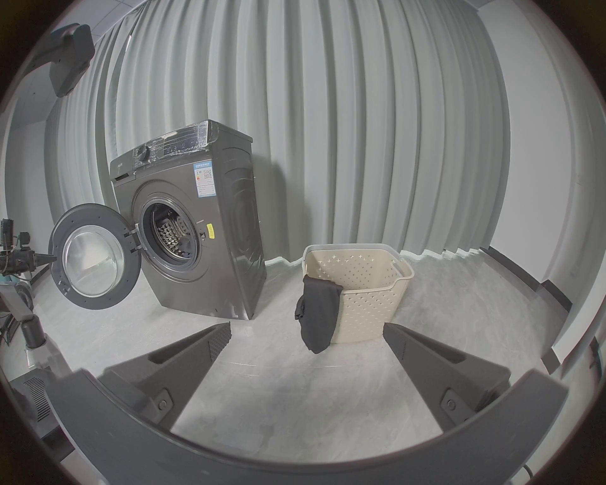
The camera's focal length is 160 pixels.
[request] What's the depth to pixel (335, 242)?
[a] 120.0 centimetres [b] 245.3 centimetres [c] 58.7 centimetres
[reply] [a]
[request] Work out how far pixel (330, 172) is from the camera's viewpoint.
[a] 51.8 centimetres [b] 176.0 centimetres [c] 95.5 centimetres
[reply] [c]
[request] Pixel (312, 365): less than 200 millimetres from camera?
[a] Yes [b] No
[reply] [b]
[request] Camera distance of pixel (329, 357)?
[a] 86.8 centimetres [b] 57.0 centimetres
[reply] [b]
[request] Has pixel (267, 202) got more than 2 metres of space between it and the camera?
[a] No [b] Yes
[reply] [a]
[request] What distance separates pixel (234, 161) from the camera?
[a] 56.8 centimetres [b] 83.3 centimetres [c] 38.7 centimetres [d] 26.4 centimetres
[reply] [a]
